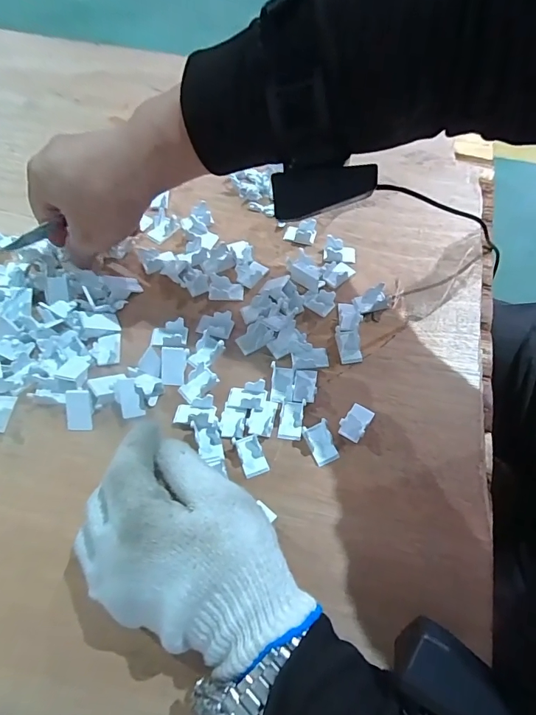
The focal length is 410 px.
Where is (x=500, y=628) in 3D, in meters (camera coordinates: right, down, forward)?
(0.202, 0.237, 0.322)

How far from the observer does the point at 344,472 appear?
293mm

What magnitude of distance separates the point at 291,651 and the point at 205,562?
6.1 centimetres

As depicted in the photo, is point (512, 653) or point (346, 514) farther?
point (512, 653)

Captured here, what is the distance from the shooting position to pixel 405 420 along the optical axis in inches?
12.31

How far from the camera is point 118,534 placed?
8.13 inches

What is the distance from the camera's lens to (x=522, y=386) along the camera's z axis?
0.410 m

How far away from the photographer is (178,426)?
1.032 feet

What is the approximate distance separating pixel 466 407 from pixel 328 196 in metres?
0.191

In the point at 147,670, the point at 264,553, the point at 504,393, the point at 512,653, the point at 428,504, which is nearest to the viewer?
the point at 264,553

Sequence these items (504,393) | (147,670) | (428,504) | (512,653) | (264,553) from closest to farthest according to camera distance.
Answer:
(264,553) → (147,670) → (428,504) → (512,653) → (504,393)

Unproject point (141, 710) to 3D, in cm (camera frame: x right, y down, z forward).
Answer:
(-7.2, 20.3, 22.4)

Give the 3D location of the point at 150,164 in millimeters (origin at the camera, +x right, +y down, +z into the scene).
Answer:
(-75, -124, 292)

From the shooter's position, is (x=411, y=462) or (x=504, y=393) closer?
(x=411, y=462)

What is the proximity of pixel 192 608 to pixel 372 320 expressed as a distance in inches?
10.40

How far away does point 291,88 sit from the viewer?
247 millimetres

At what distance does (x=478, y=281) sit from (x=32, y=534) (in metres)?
0.418

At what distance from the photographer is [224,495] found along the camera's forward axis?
0.738 ft

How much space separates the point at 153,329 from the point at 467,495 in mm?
282

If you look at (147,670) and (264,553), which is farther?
(147,670)

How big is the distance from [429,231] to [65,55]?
1.713 feet

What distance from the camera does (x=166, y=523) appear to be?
0.677ft

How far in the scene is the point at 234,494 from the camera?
0.745 feet
